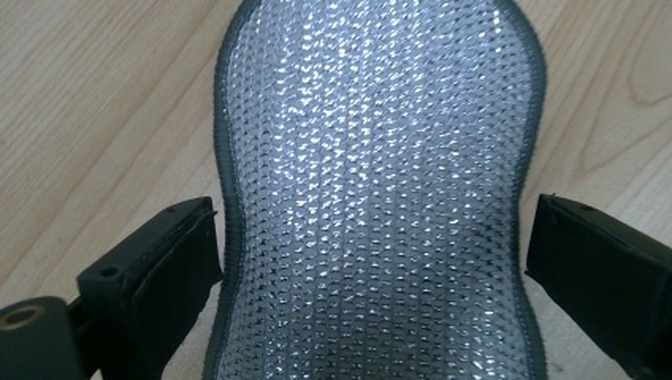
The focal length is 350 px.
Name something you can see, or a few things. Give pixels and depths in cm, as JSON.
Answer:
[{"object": "scrubber", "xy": [371, 197], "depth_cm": 9.5}]

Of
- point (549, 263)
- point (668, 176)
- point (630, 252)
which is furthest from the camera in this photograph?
point (668, 176)

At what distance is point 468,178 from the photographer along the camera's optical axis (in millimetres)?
97

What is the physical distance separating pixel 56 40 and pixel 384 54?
118mm

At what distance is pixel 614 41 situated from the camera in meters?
0.110

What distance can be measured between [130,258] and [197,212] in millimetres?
20

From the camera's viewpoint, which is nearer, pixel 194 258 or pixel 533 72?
pixel 194 258

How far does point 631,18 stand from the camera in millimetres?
110

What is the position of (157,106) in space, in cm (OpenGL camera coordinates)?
(-6.2, 2.9, -11.9)

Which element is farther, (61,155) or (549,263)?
(61,155)

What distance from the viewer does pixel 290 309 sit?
9.4cm

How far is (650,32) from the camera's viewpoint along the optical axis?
4.30 inches

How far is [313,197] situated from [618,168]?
0.097 meters

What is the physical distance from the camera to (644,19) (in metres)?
0.109

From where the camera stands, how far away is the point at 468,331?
3.68 inches

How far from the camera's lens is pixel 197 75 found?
118 mm

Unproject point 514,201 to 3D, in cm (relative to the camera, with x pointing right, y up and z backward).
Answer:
(4.9, -0.3, -9.5)
